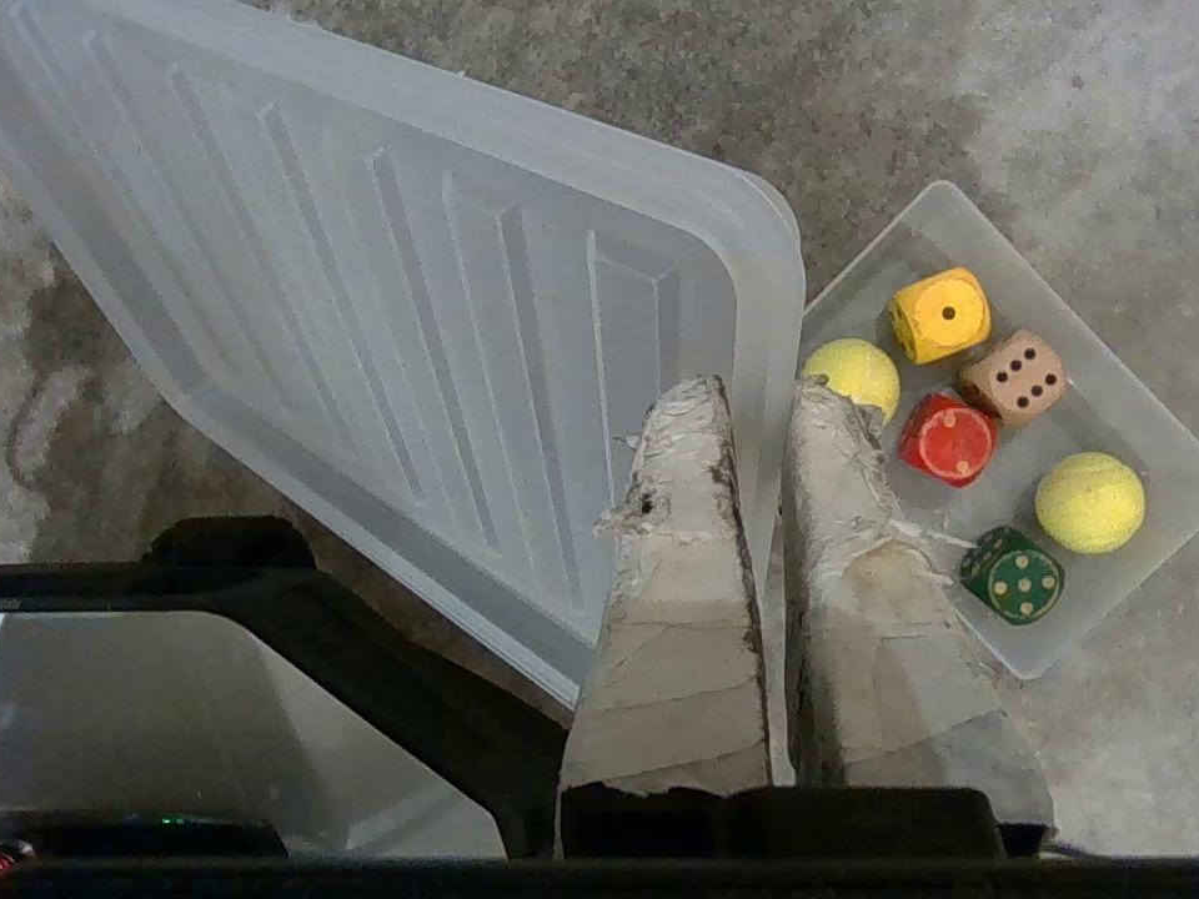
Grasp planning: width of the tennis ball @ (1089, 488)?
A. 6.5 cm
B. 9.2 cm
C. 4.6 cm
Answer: A. 6.5 cm
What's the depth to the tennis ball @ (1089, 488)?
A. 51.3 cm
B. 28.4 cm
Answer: A. 51.3 cm
